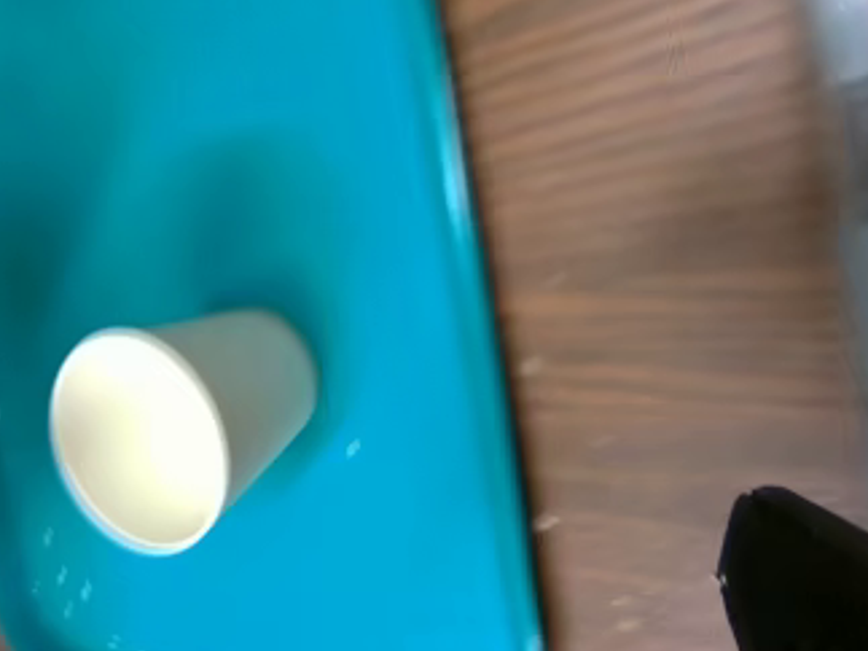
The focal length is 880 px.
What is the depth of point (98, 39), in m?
0.395
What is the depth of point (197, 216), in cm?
38.0
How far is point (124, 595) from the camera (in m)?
0.435
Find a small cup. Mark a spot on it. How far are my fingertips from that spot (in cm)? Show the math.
Where the fingertips would meet: pixel (313, 532), depth ≈ 9.5 cm
Small cup: pixel (181, 407), depth ≈ 29.3 cm
Forward = object depth - fingertip depth = 29.3 - 9.5 = 19.8 cm
Right of the fingertips ≈ -4.5 cm
Down from the fingertips ≈ 3.1 cm
Total distance = √(forward² + right² + down²) = √(19.8² + (-4.5)² + 3.1²) = 20.5 cm
